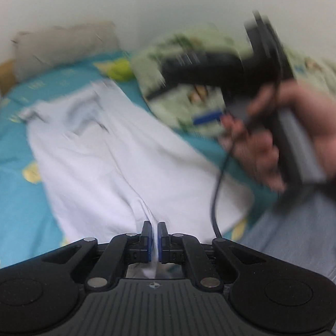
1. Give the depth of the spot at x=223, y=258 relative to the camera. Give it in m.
0.078 meters
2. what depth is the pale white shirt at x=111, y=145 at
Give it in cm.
37.5 centimeters
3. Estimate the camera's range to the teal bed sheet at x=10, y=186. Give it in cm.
29.7 centimeters
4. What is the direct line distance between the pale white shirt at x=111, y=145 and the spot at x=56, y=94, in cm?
47.4 centimeters
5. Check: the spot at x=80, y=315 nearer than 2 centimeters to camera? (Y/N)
N
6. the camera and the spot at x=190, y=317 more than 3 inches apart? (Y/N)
N
